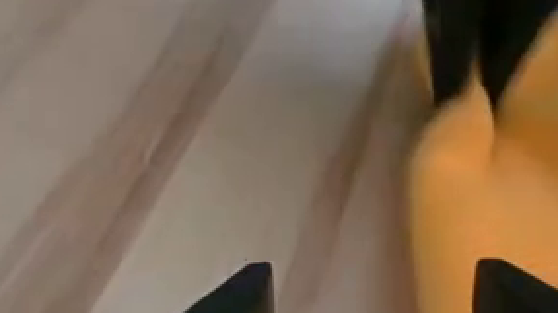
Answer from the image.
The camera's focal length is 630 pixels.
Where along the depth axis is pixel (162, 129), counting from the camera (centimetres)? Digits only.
17.2

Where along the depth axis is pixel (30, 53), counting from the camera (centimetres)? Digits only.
17.0

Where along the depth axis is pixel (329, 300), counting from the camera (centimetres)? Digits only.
16.0

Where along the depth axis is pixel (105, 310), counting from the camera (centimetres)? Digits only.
13.8

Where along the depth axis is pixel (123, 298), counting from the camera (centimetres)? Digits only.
14.1

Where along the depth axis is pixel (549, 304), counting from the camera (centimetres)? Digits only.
8.4

